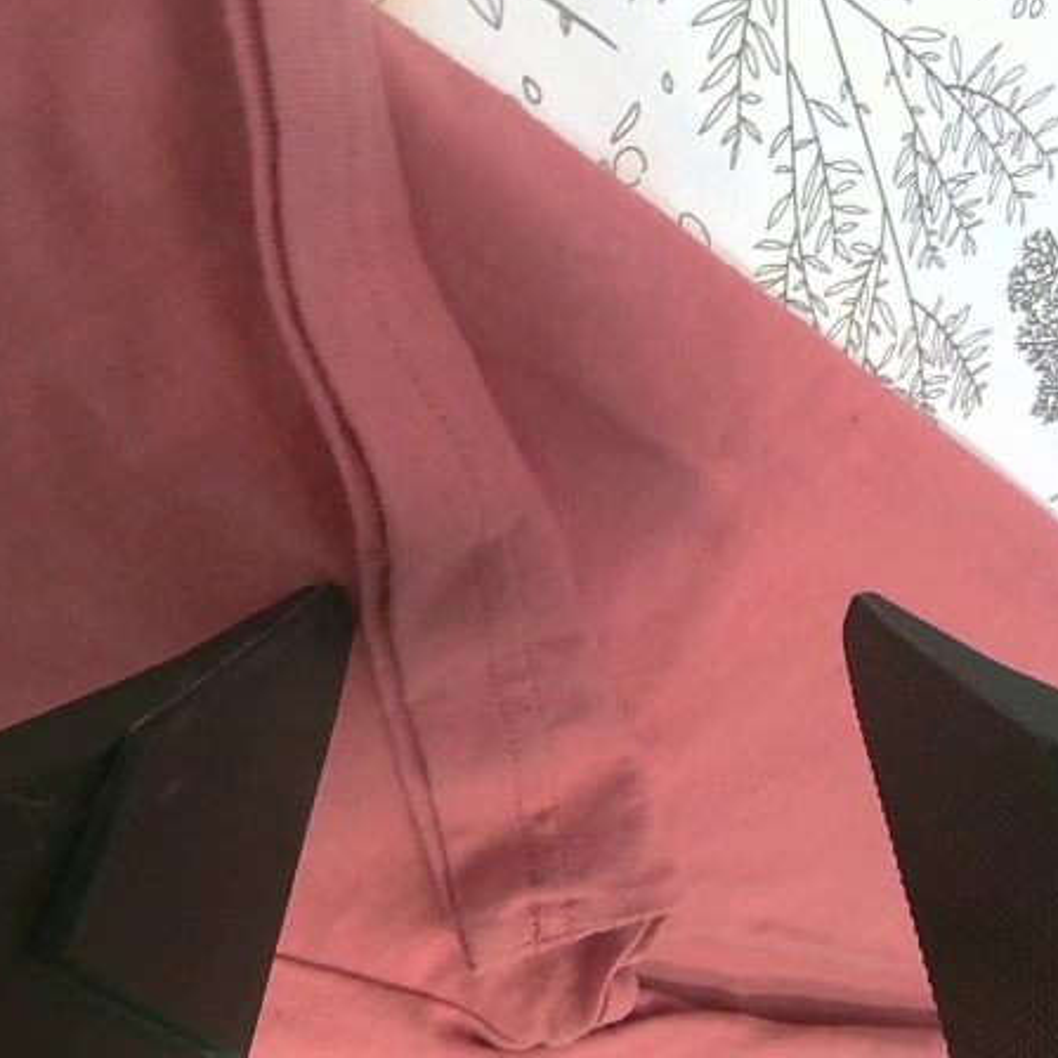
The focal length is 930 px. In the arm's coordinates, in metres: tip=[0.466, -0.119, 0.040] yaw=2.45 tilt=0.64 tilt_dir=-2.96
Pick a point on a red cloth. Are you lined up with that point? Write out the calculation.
Red cloth: at (251, 312)
Spot straight below the gripper: (558, 578)
Offset right in the picture ≈ -0.043 m
Offset up in the picture ≈ 0.049 m
Picture right, in the arm's axes = (cos(yaw), sin(yaw)) = (cos(2.45), sin(2.45)) = (-0.770, 0.638)
Picture up, in the arm's axes = (-sin(yaw), cos(yaw)) = (-0.638, -0.770)
Move = offset right · picture right + offset up · picture up = -0.043 · (-0.770, 0.638) + 0.049 · (-0.638, -0.770) = (0.002, -0.065) m
New position = tip + move = (0.466, -0.119) + (0.002, -0.065) = (0.468, -0.184) m
Length of the move = √(0.002² + (-0.065)²) = 0.065 m
Lined up (within 0.02 m)? 0.065 ≥ 0.02, so no
